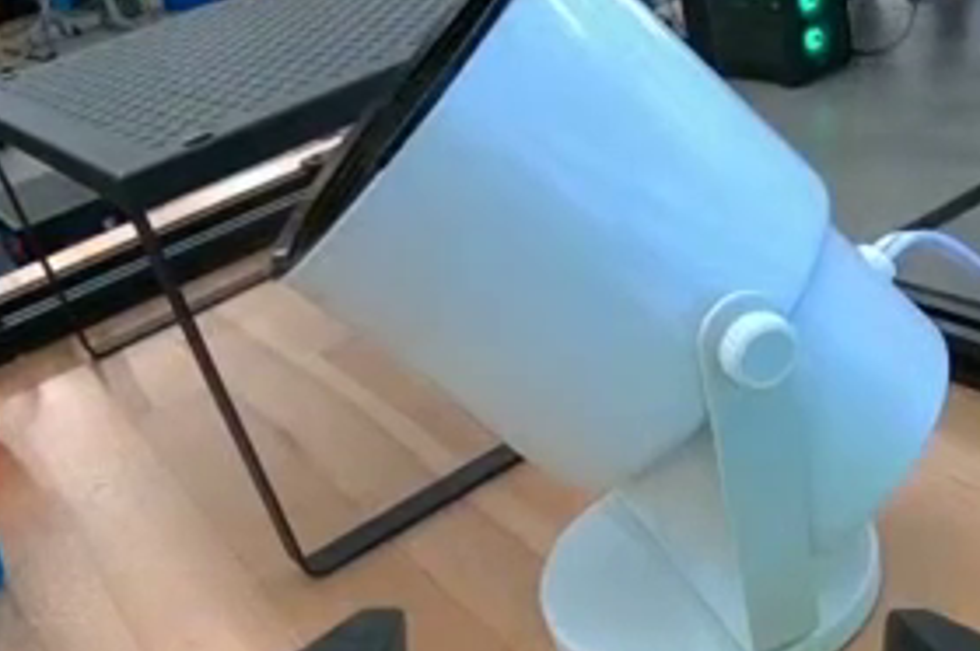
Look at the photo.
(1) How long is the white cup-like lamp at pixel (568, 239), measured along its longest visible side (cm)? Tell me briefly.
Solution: The length of the white cup-like lamp at pixel (568, 239) is about 19.6 centimeters.
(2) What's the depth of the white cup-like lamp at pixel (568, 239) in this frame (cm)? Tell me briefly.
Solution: The camera is separated from the white cup-like lamp at pixel (568, 239) by 23.6 centimeters.
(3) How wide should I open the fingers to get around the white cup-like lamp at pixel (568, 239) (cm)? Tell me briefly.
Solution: The real-world width of the white cup-like lamp at pixel (568, 239) is close to 9.8 centimeters.
